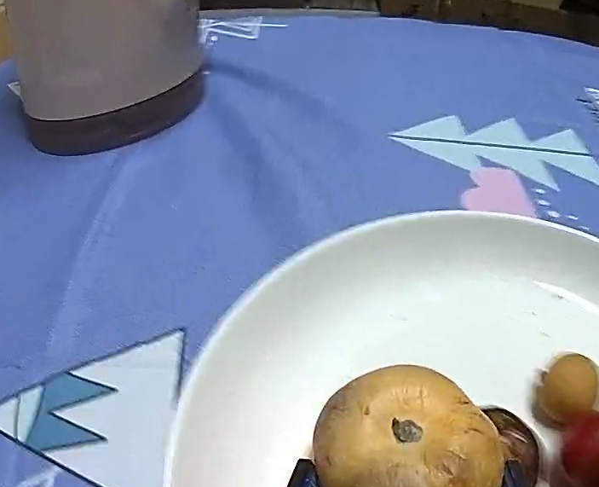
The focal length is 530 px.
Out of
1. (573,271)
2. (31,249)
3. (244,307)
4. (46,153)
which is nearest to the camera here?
(244,307)

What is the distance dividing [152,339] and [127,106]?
7.90 inches

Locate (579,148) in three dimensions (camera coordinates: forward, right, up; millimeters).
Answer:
(374, 218, 84)

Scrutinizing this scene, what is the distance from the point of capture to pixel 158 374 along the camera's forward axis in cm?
22.3

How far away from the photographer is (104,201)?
0.32 meters

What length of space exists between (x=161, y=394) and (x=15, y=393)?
0.08 metres

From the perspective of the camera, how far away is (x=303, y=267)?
0.721 feet

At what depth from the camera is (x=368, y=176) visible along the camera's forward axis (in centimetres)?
33.2

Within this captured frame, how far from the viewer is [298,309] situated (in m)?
0.21

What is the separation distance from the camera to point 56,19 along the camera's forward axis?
313mm

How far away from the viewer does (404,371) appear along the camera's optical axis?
0.11 meters

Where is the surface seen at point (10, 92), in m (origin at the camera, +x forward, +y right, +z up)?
(0.463, -0.299, 0.163)

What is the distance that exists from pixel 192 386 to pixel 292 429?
4.4cm

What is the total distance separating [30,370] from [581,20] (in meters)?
1.46

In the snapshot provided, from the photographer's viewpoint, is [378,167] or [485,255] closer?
[485,255]

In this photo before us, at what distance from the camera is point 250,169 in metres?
0.34

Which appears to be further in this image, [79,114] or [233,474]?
[79,114]

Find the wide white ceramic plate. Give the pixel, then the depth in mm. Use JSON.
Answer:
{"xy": [450, 288], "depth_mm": 239}
